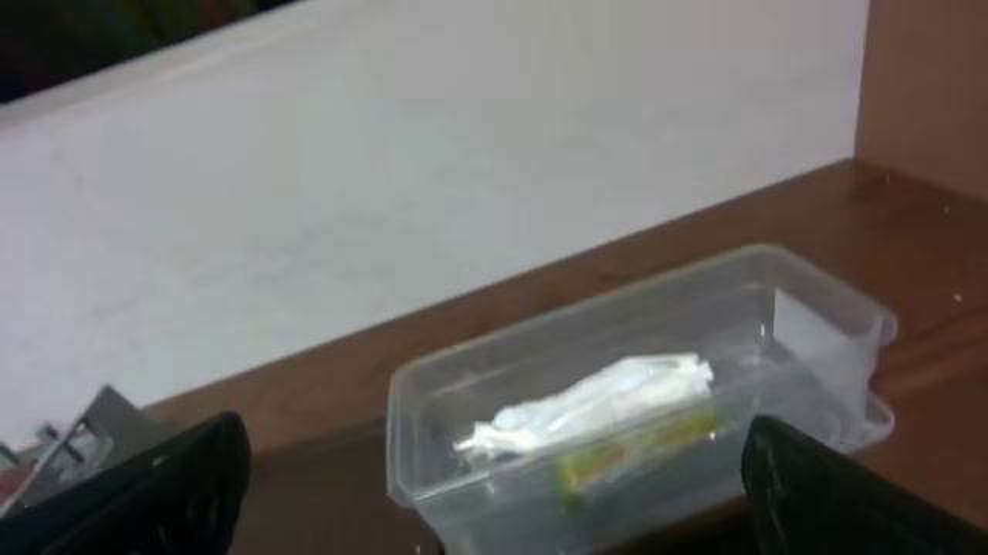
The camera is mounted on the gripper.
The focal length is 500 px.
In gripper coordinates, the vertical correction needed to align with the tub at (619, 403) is 187 mm down.
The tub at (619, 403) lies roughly 328 mm from the fingertips.
